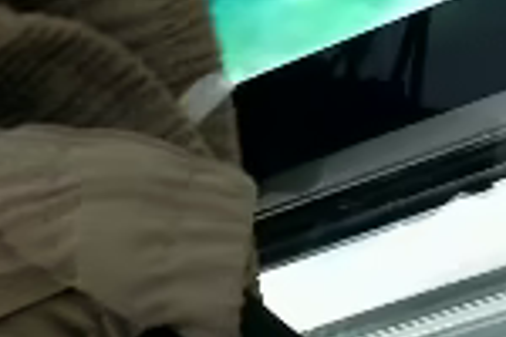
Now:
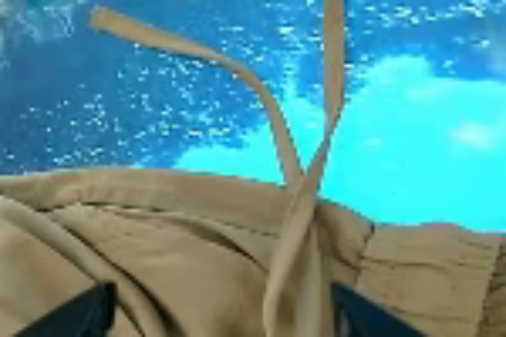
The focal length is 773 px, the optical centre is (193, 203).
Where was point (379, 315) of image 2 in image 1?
on the gripper
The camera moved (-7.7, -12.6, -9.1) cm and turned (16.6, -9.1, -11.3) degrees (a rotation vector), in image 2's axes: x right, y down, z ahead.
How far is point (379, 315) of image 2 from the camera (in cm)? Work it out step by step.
In image 1: it moves with the camera, so can't triangulate
Depth by eye ≈ 14.7 cm
